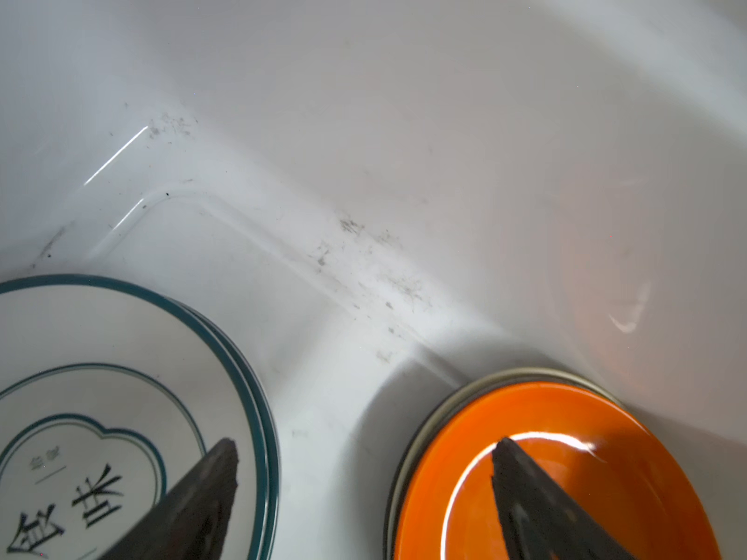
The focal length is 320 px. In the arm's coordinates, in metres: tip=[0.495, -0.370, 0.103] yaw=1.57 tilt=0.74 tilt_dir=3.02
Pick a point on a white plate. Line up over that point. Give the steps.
White plate: at (62, 388)
Where the gripper would land: (344, 414)
Offset right in the image ≈ -0.131 m
Offset up in the image ≈ 0.016 m
Image right, in the arm's axes = (cos(yaw), sin(yaw)) = (cos(1.57), sin(1.57)) = (0.001, 1.000)
Image up, in the arm's axes = (-sin(yaw), cos(yaw)) = (-1.000, 0.001)
Move = offset right × image right + offset up × image up = -0.131 × (0.001, 1.000) + 0.016 × (-1.000, 0.001) = (-0.016, -0.131) m
New position = tip + move = (0.495, -0.370) + (-0.016, -0.131) = (0.479, -0.501) m
Distance to move = √((-0.016)² + (-0.131)²) = 0.132 m
Lined up before the move (within 0.02 m)? 0.132 ≥ 0.02, so no
